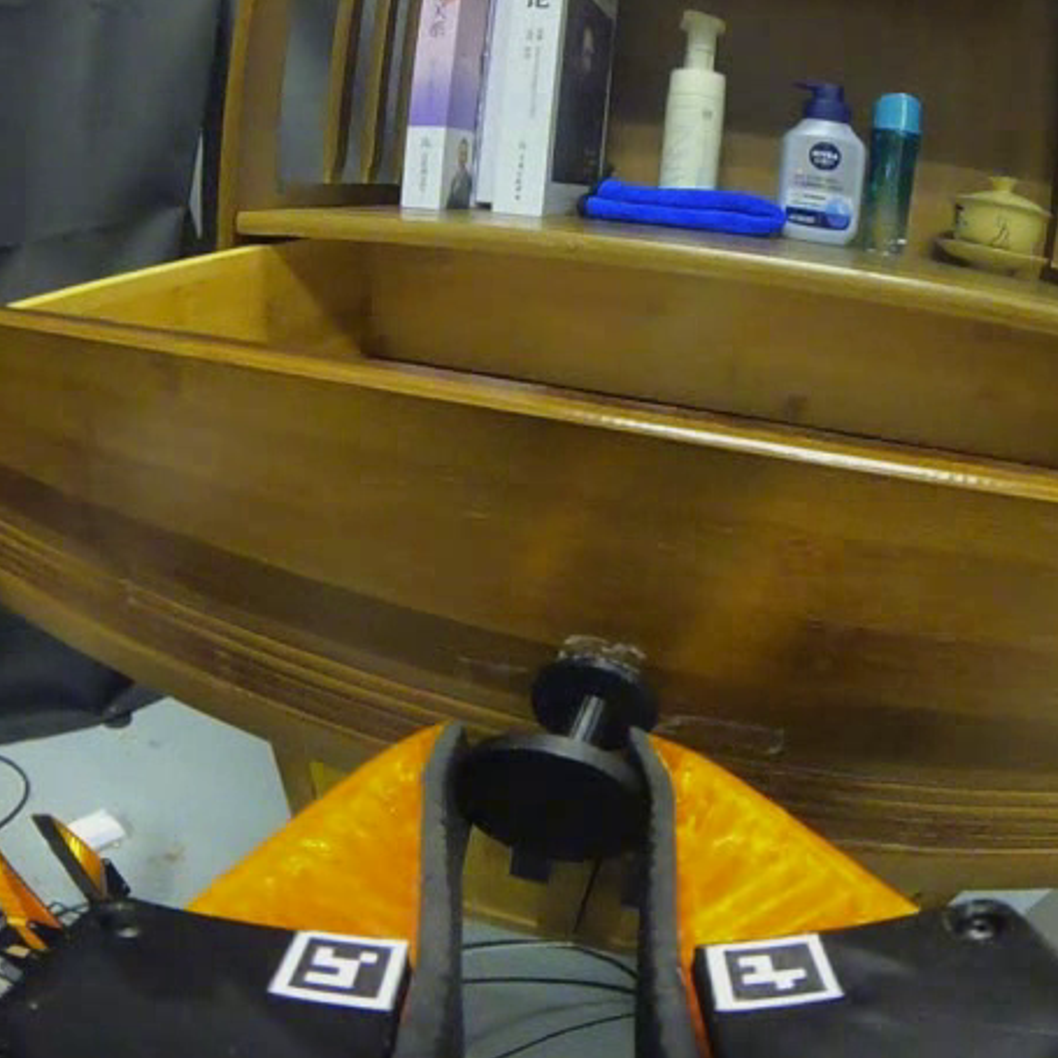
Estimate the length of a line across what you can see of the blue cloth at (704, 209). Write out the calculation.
Real span ≈ 12.3 cm
Endpoints: (587, 196), (782, 218)
Span in pixels = √((782 - 587)² + (218 - 196)²) = 196 px
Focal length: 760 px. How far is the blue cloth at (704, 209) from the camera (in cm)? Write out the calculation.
Distance = focal length · real span / span in pixels = 760 · 12.3 / 196 = 47.7 cm
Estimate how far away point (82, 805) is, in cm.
60.6
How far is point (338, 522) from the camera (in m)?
0.15
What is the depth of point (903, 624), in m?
0.13
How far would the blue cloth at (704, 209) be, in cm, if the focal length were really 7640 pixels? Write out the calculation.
Distance = focal length · real span / span in pixels = 7640 · 12.3 / 196 = 479.4 cm
